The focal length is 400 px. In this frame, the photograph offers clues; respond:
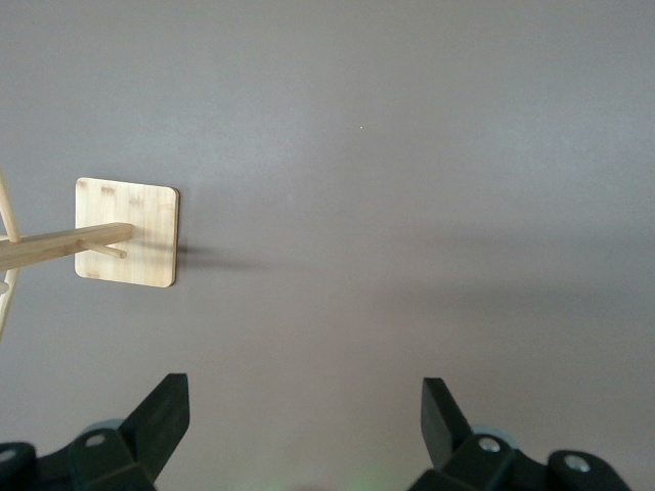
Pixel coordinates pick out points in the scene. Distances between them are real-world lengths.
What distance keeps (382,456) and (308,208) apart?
0.433m

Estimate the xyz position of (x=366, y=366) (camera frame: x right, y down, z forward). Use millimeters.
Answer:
(59, 189, 641)

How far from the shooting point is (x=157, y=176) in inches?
24.06

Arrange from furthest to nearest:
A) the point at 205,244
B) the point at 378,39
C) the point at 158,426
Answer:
the point at 205,244, the point at 378,39, the point at 158,426

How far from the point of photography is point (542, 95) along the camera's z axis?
22.33 inches

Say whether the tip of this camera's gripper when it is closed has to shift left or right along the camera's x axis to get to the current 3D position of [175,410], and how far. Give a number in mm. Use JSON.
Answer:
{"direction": "left", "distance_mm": 45}

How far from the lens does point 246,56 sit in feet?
1.898

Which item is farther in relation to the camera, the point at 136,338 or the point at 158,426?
the point at 136,338

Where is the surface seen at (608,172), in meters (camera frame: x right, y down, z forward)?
(0.409, -0.114, 0.579)

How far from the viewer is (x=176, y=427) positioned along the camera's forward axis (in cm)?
14.2

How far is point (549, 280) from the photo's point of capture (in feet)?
1.990

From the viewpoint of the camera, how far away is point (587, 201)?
1.923 ft

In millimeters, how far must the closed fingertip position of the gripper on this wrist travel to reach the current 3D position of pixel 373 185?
468

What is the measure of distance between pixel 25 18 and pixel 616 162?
2.941 ft

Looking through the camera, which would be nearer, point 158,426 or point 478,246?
point 158,426

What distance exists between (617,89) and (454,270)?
1.126 ft

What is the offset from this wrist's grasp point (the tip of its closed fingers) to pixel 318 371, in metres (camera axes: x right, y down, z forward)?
(-0.009, 0.137, 0.483)

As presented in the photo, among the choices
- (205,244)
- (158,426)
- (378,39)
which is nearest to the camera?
(158,426)

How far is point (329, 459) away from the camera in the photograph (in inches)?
26.36

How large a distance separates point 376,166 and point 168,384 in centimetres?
49.8

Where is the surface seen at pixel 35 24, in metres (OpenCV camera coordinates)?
(-0.438, -0.335, 0.585)

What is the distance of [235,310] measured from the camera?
25.12 inches

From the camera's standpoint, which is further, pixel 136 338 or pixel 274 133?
pixel 136 338

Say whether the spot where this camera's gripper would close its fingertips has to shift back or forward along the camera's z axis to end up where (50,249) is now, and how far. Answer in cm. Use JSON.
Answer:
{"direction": "forward", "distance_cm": 27.1}

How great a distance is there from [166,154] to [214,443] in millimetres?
486

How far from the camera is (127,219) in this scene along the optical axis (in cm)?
61.3

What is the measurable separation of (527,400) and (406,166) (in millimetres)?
424
